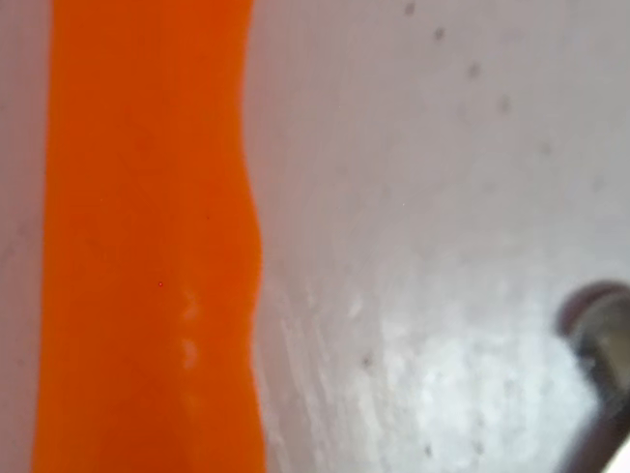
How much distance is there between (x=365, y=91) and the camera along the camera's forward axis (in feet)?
0.236

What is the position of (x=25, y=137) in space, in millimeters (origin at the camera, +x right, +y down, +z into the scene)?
(-31, -10, 65)

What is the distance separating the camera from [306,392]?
8.3 centimetres

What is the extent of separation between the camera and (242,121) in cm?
7.0

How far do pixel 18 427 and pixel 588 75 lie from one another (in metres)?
0.074

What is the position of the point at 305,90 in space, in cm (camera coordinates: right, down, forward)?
(-0.2, -1.4, 7.0)

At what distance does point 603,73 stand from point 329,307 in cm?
3.5

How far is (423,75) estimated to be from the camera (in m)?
0.073

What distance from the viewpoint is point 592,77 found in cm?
7.7

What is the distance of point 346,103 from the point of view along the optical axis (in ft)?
0.236

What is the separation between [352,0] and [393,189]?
0.019 metres

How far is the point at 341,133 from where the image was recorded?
0.239ft

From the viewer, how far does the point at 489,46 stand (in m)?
0.073

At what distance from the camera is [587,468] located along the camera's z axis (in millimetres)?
95

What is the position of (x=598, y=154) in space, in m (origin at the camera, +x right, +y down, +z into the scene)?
(0.028, -0.008, 0.080)
